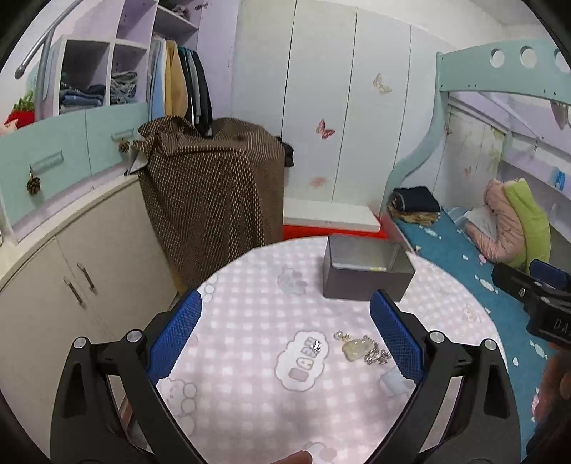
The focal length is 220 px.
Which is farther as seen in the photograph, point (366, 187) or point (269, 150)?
point (366, 187)

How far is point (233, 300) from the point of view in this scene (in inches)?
12.77

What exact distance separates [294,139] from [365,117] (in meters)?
0.490

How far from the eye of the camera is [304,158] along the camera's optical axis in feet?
4.547

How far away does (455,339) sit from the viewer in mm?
246

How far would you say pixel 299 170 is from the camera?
143.0cm

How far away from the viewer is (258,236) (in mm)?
768

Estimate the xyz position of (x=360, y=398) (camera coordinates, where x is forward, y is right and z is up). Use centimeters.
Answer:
(19.2, 8.9, -19.9)

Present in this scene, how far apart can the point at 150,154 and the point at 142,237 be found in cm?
33.7

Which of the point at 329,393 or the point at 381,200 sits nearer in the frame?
the point at 329,393

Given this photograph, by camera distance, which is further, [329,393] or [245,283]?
[245,283]

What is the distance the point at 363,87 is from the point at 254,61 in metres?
0.710

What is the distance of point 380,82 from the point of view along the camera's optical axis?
1079 mm

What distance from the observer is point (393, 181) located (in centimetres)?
137.9

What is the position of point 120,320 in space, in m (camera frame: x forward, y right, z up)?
(0.586, -0.613, -0.334)

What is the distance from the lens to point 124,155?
64.8 cm

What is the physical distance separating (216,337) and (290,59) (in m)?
1.446

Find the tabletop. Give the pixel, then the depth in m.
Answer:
(249, 399), 0.189 m
